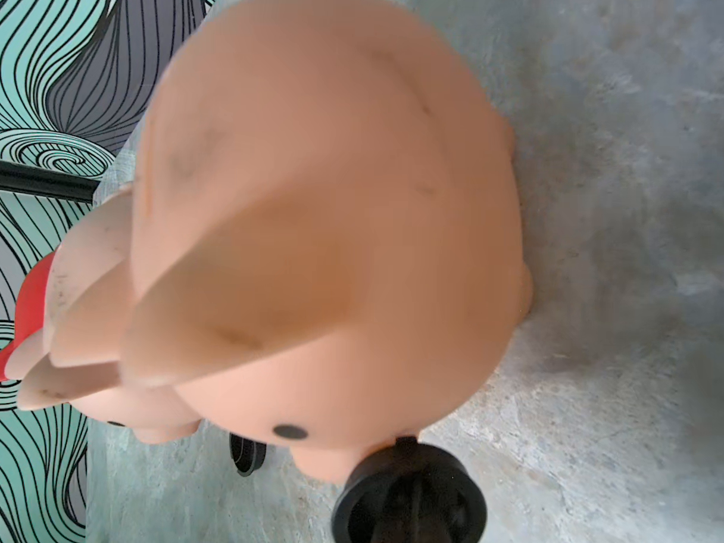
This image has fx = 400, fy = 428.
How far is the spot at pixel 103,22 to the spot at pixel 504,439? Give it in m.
0.512 m
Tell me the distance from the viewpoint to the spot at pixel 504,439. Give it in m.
0.136 m
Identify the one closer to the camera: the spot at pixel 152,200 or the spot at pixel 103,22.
the spot at pixel 152,200
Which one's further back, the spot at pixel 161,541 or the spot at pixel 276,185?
the spot at pixel 161,541
